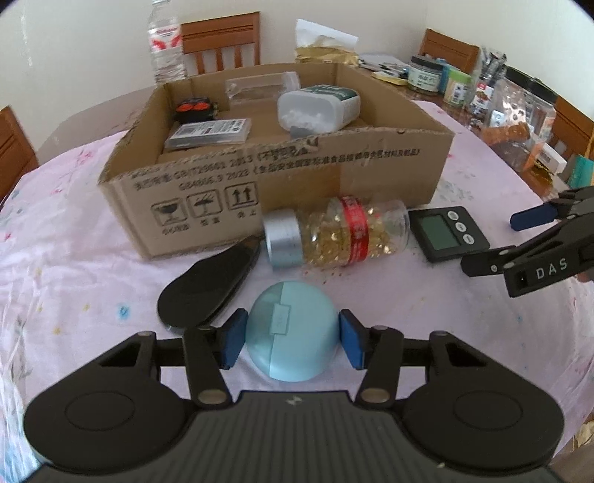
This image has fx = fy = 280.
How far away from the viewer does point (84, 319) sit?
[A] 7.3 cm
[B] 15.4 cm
[B]
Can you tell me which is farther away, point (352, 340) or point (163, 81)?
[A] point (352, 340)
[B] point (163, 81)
[B]
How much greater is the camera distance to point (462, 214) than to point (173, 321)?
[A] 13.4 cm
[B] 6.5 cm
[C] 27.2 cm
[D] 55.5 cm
[B]
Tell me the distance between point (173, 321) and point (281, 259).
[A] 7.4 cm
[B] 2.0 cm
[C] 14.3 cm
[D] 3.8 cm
[A]
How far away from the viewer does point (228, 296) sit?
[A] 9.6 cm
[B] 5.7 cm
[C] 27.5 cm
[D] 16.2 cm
[D]
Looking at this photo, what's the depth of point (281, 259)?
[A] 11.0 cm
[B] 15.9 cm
[B]
